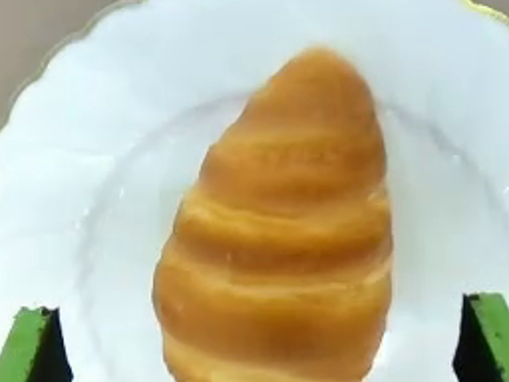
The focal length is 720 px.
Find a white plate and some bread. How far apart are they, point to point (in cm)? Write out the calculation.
White plate: pixel (492, 138), depth: about 20.0 cm
Bread: pixel (279, 247), depth: about 18.6 cm
Difference in the image plane: about 7.0 cm
Depth difference = 20.0 - 18.6 = 1.4 cm
Distance = sqrt(difference in the image plane^2 + depth difference^2) = sqrt(7.0^2 + 1.4^2) = 7.1 cm
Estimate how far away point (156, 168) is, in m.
0.221
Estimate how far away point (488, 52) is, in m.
0.192
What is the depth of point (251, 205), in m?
0.190
